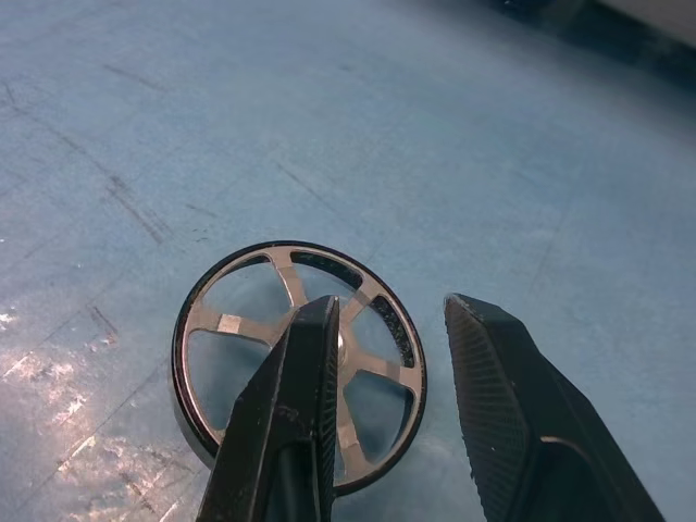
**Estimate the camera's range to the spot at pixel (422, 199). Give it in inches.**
8.5 inches.

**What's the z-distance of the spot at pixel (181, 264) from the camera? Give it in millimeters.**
157 millimeters.

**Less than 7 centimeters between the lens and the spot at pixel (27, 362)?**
No.

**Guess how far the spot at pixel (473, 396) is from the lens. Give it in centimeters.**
8.2 centimeters.

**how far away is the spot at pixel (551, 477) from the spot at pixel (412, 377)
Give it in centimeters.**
7.2 centimeters.

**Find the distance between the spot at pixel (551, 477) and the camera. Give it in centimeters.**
6.2 centimeters.

